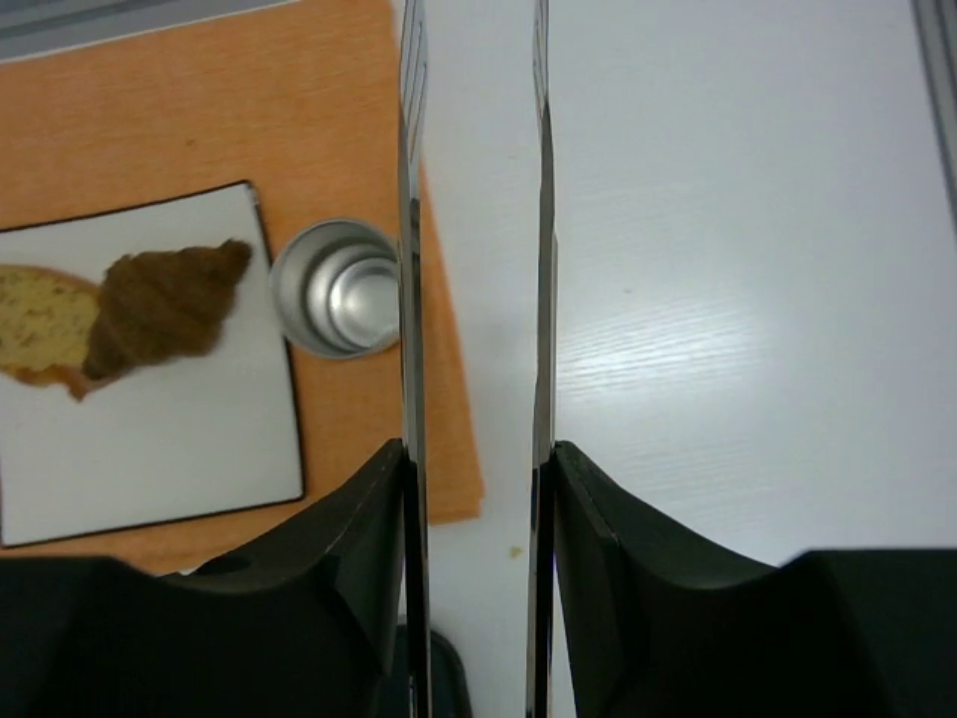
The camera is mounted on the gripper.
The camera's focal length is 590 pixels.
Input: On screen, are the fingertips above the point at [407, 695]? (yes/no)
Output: Yes
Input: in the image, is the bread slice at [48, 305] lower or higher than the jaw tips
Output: Higher
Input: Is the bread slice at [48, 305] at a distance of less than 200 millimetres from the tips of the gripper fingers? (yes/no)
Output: No
